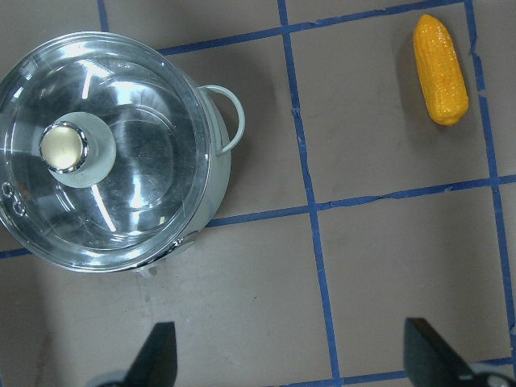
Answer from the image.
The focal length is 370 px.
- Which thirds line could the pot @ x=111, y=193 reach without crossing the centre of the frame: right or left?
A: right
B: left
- B: left
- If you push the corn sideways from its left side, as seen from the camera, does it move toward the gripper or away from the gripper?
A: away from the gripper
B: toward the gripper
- A: away from the gripper
